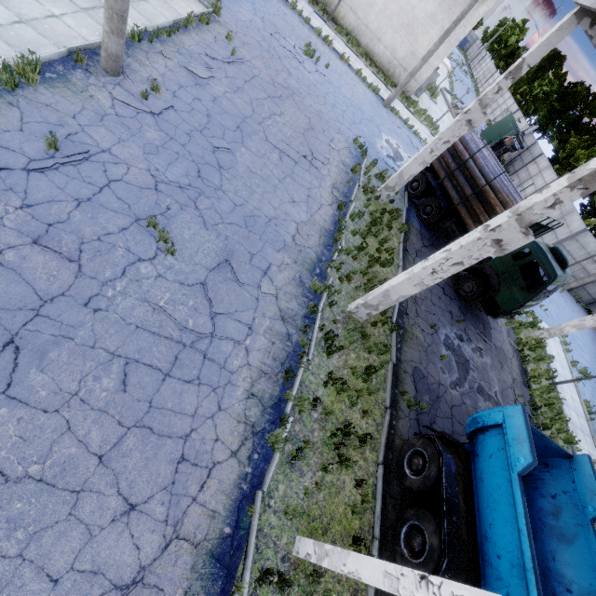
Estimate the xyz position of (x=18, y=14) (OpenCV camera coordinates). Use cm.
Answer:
(-685, -694, 729)

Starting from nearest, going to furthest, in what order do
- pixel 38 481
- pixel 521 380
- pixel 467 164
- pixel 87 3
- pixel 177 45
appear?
pixel 38 481 → pixel 87 3 → pixel 177 45 → pixel 467 164 → pixel 521 380

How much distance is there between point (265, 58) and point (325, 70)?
4.91 m

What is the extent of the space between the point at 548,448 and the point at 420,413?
9.92ft

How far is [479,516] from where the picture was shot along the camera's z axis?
6.29 metres

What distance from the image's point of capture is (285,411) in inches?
264

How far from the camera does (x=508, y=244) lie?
20.6 feet

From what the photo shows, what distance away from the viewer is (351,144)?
14.8 meters

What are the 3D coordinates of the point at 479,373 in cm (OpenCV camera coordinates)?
(745, 312, 1226)

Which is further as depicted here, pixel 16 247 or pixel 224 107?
pixel 224 107

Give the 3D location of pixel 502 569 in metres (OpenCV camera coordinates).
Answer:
(3.53, 4.69, 5.14)

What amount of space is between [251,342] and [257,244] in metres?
2.94

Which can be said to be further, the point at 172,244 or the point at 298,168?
the point at 298,168

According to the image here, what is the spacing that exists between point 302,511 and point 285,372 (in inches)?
111

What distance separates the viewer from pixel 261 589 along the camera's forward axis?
5.12 metres

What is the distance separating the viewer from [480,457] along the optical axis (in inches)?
258

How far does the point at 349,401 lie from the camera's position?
25.9ft

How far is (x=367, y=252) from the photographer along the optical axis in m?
11.2

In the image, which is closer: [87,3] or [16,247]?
[16,247]

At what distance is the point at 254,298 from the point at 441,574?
680 centimetres

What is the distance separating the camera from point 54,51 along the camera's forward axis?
725 centimetres

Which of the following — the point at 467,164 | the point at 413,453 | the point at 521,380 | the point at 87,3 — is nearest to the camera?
the point at 413,453

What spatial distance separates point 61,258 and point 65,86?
15.7 feet
